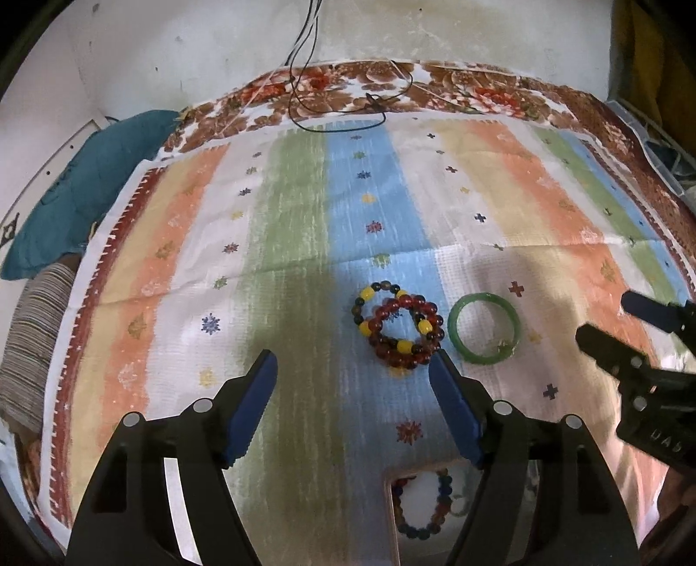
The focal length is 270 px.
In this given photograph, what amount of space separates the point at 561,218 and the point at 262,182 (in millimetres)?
476

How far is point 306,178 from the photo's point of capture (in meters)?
0.384

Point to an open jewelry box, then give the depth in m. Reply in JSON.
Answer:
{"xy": [423, 511], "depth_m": 0.151}

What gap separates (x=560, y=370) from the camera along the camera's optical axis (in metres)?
0.195

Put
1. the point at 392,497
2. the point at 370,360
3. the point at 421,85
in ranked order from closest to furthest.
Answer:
the point at 392,497
the point at 370,360
the point at 421,85

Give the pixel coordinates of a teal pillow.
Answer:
[95,183]

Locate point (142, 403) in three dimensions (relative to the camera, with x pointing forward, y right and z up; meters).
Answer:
(0.205, -0.230, -0.127)

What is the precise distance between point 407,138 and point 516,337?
39.4cm

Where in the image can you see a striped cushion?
[30,348]

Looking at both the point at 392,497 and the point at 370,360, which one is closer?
the point at 392,497

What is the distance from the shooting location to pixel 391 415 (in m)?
0.202

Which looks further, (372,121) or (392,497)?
(372,121)

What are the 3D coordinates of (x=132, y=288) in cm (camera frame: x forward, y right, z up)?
(29.8, -32.7, -0.2)

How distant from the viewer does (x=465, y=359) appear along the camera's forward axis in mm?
220

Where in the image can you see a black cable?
(337, 131)

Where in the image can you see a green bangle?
(484, 333)

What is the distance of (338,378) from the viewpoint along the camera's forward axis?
0.223 metres

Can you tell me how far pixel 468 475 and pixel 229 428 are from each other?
0.648 feet

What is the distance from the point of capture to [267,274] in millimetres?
290

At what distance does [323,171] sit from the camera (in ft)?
1.280

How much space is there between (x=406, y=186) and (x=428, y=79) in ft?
1.671

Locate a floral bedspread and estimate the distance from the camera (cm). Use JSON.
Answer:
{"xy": [435, 83], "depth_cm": 56.1}

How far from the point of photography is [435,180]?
0.361 meters
